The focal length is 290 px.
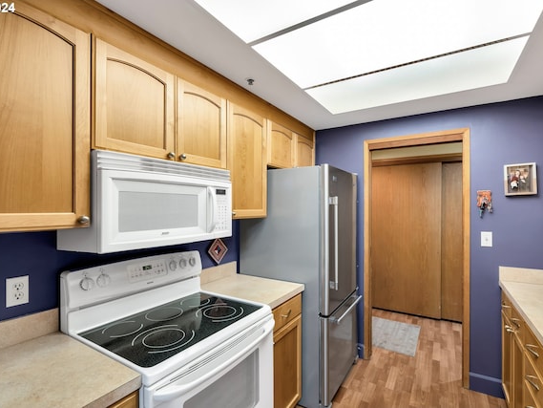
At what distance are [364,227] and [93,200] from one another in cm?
221

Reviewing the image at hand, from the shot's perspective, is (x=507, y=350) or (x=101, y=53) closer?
(x=101, y=53)

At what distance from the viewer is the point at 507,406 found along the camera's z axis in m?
1.99

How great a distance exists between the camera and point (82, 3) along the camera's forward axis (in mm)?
1134

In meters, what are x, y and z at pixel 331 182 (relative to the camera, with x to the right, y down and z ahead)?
(0.42, -0.15, 2.06)

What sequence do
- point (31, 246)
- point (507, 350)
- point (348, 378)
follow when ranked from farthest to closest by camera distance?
point (348, 378)
point (507, 350)
point (31, 246)

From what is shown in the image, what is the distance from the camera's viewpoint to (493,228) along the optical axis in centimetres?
218

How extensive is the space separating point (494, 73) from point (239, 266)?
85.0 inches

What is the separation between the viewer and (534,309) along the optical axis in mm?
1532

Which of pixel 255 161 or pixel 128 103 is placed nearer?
pixel 128 103

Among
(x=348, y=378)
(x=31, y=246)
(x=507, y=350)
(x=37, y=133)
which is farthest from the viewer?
(x=348, y=378)

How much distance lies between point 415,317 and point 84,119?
3956mm

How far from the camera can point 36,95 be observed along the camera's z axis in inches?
39.5

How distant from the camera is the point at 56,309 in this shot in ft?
4.30

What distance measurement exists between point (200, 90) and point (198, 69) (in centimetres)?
12

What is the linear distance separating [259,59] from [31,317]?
1.60 m

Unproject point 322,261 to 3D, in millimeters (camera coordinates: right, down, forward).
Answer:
(348, 393, 2011)

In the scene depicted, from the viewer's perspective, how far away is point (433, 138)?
95.6 inches

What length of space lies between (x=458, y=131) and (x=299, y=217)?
1478mm

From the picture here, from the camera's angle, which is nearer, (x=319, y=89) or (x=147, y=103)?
(x=147, y=103)

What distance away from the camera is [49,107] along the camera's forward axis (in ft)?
3.39

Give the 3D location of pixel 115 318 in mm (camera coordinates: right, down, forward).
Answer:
(-746, 550, 1426)

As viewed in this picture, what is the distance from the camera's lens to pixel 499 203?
2170mm
